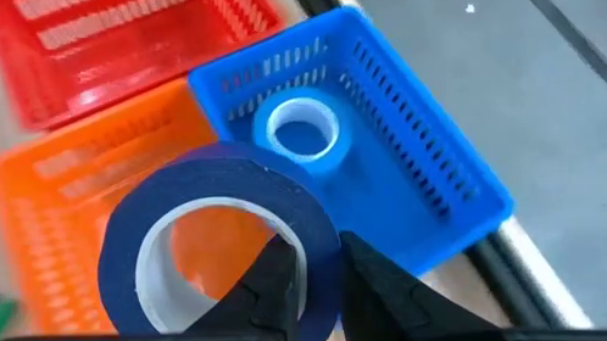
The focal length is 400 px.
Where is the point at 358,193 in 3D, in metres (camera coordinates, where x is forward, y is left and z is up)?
(0.256, -0.035, -0.015)

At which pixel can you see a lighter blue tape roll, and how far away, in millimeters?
(301, 130), 267 millimeters

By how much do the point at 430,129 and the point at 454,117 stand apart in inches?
44.86

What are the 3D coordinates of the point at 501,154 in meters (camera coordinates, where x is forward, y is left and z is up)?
(1.246, -0.606, 0.050)

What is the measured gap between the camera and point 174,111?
22.2 centimetres

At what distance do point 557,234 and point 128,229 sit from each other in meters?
1.32

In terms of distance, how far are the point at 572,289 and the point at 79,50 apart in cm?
128.1

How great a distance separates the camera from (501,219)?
0.658 ft

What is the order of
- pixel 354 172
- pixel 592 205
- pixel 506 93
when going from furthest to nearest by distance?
pixel 506 93 > pixel 592 205 > pixel 354 172

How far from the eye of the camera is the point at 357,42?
0.821 feet

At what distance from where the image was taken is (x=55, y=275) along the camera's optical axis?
187 millimetres

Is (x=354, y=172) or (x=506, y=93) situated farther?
(x=506, y=93)

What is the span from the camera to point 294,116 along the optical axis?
26.3cm

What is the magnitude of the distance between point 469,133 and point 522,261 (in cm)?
111.1

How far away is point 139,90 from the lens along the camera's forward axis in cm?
20.6

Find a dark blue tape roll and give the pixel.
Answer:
[205, 250]

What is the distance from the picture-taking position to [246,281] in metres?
0.07

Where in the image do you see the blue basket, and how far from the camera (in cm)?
(421,179), 25.0 cm

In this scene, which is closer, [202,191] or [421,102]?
[202,191]

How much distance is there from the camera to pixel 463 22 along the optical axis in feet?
4.77
